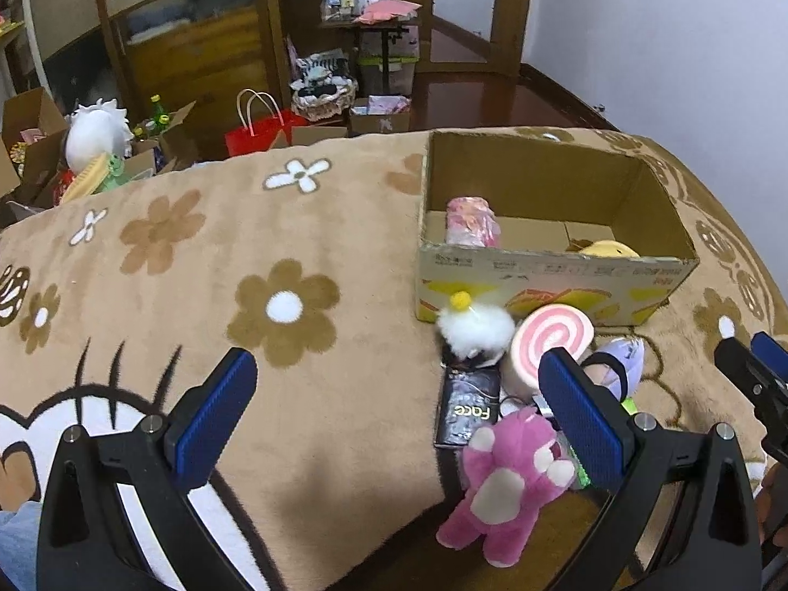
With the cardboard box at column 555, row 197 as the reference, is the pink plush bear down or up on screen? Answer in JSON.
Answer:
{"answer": "down"}
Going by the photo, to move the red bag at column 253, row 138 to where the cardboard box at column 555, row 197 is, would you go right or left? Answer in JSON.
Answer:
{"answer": "right"}
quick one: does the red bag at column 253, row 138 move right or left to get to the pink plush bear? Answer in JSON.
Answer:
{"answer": "right"}
